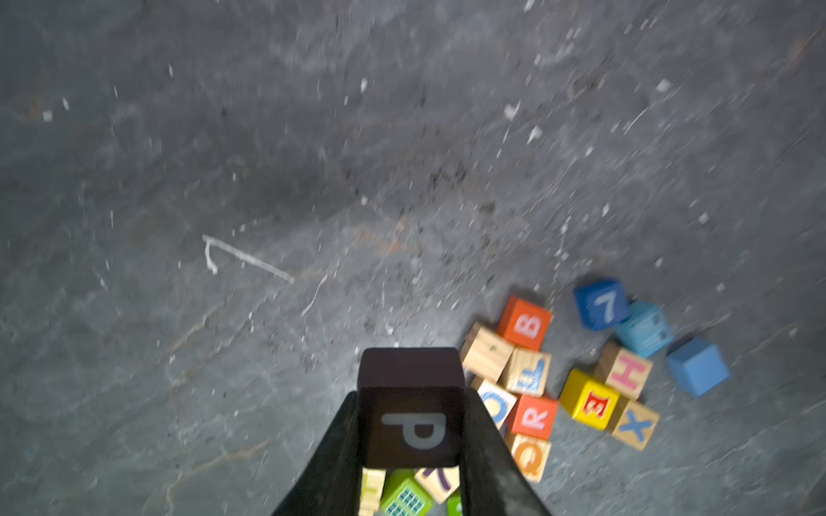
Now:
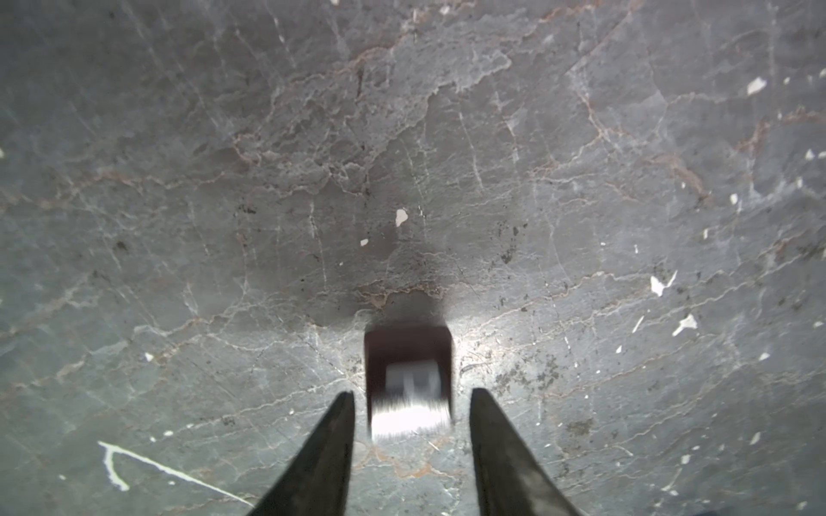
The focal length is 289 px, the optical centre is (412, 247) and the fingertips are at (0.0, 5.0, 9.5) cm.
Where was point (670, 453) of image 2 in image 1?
[552, 224]
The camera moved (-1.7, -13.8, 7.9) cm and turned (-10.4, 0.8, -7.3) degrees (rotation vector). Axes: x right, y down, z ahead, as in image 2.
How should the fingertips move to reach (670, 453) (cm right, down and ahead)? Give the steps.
Same point in image 1: (552, 224)
Lens distortion: small
Corrected for the turn = (552, 224) rotated by (10.4, -0.8, 7.3) degrees = (556, 189)
Shift in y = 189 - 453 = -264 px
Pixels from centre = 189 - 247 = -58 px
Depth = (focal length * move down - pixels from centre * move ahead) / shift = (289 * (-13.8) - (-58) * 7.9) / (-264) = (-3988.2 - (-458.2)) / (-264) = -3530 / (-264) = 13.4 cm
Right of the camera ~ 12.0 cm
Down from the camera ~ 9.0 cm
Offset = (right, down, depth) - fingertips = (12.0, 9.0, 13.4) - (0.0, 5.0, 9.5) = (12.0, 4.0, 3.9) cm
Is that point where the fingertips would close? no
